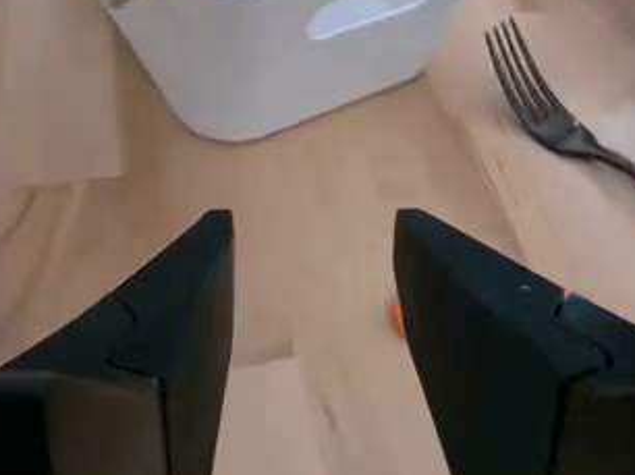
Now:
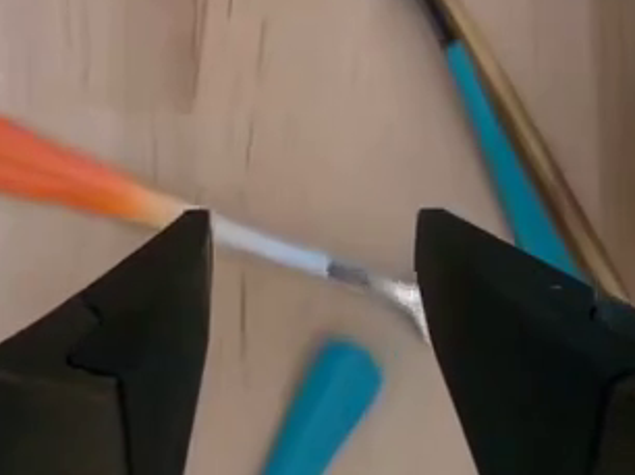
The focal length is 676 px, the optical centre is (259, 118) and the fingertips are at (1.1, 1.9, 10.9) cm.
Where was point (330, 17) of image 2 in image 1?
[577, 195]
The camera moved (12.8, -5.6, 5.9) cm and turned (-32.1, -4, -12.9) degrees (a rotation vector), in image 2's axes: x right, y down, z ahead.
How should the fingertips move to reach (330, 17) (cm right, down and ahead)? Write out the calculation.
Same point in image 1: (577, 195)
Lens distortion: small
Without the rotation = (577, 195) rotated by (32.1, 4, 12.9) degrees = (680, -119)
Parallax in x = 680 - 330 = 350 px
Pixels from centre = 680 - 259 = 421 px
Depth = (focal length * move right - pixels from centre * move ahead) / parallax = (676 * 12.8 - 421 * 5.9) / 350 = (8652.8 - 2483.9) / 350 = 6168.9 / 350 = 17.6 cm
Right of the camera = (x - centre x) * depth / focal length = (330 - 259) * 17.6 / 676 = 1.8 cm
Down from the camera = (y - centre y) * depth / focal length = (17 - 118) * 17.6 / 676 = -2.6 cm
Offset = (right, down, depth) - fingertips = (1.8, -2.6, 17.6) - (1.1, 1.9, 10.9) = (0.7, -4.5, 6.7) cm
Between the fingers? no
